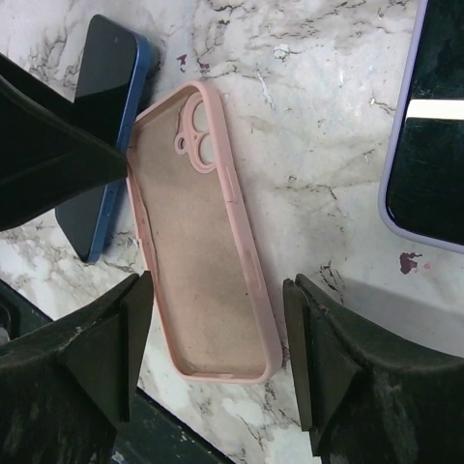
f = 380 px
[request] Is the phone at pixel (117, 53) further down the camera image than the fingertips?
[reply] No
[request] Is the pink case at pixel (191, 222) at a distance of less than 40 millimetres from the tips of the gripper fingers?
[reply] No
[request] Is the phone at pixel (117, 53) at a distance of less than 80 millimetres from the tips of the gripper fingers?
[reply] No
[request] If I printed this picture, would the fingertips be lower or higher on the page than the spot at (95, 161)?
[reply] Lower
